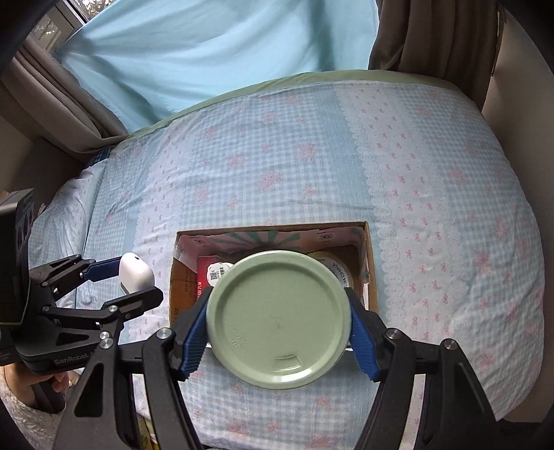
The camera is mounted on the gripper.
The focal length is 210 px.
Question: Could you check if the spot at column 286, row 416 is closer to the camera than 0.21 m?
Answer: No

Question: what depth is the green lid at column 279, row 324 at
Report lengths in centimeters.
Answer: 9.0 cm

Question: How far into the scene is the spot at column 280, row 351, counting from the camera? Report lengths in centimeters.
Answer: 8.7 cm

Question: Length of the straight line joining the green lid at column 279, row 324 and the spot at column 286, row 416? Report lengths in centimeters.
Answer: 34.2 cm

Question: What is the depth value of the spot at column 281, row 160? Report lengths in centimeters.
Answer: 44.2 cm

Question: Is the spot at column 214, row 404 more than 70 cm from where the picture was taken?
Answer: No

